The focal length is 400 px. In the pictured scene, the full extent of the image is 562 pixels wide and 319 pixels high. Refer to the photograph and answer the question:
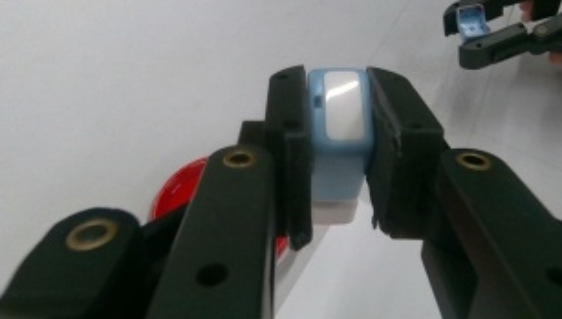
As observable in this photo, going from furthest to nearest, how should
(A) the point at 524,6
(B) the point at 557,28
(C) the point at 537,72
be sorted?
1. (C) the point at 537,72
2. (A) the point at 524,6
3. (B) the point at 557,28

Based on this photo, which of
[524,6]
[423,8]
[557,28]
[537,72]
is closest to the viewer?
[557,28]

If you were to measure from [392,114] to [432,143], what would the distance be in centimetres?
1.1

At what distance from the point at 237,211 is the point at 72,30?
0.318 m

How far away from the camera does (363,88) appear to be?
3.96 inches

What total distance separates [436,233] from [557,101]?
0.293m

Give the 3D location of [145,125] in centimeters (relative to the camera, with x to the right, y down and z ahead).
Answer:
(-8.9, -2.3, 26.7)

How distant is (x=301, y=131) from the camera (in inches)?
3.30

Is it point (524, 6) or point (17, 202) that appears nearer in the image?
point (17, 202)

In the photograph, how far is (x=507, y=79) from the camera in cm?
31.0

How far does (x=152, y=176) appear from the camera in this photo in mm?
245

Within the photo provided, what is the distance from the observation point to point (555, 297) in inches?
1.87

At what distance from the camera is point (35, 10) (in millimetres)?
330

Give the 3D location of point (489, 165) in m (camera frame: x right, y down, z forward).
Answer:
(0.040, 0.001, 0.074)

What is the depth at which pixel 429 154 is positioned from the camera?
81 mm

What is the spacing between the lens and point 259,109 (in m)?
0.279

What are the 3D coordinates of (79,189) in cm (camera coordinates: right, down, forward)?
(-11.6, 1.7, 23.8)

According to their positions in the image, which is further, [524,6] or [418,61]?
[418,61]

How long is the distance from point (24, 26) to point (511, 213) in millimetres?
366

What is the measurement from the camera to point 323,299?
8.10 inches

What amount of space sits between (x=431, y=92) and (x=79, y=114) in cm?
25.1

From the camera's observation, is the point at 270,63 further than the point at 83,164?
Yes
